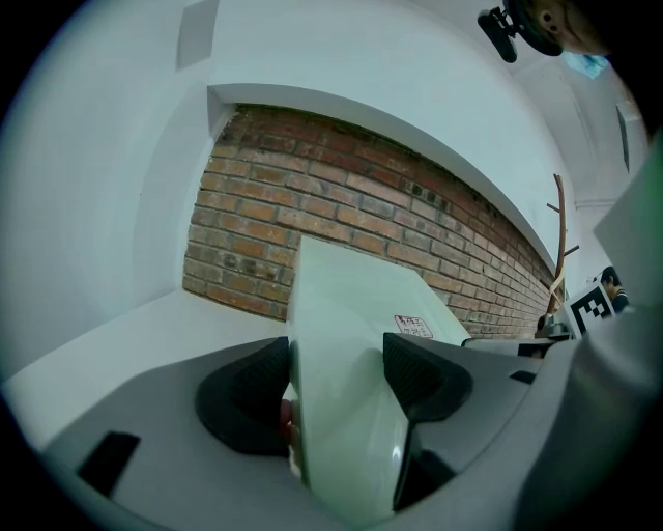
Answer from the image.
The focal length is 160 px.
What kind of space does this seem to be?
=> indoors, in a white-walled room
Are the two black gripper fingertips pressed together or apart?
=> apart
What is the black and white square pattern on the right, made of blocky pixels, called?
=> marker
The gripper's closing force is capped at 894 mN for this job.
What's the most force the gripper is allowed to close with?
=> 894 mN
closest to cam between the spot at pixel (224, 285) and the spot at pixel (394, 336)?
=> The spot at pixel (394, 336).
